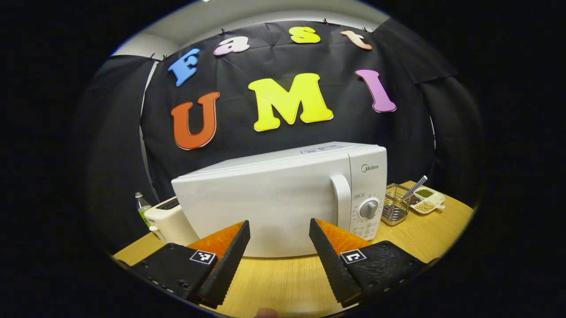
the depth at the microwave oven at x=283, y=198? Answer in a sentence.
The distance between the lens and the microwave oven at x=283, y=198 is 19.1cm.

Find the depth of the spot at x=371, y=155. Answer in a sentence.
Relative to the camera, the spot at x=371, y=155 sits at a depth of 17.6cm.

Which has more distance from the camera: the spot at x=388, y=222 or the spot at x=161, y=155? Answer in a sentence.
From the camera's viewpoint, the farther of the spot at x=161, y=155 and the spot at x=388, y=222 is the spot at x=161, y=155.

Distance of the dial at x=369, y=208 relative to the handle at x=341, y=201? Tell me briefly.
Straight-line distance, the handle at x=341, y=201 to the dial at x=369, y=208: 7.8cm.

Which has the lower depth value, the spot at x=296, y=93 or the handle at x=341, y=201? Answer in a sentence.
Between the handle at x=341, y=201 and the spot at x=296, y=93, the nearer to the camera turns out to be the handle at x=341, y=201.

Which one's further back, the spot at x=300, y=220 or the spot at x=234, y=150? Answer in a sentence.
Measured from the camera, the farther of the spot at x=300, y=220 and the spot at x=234, y=150 is the spot at x=234, y=150.

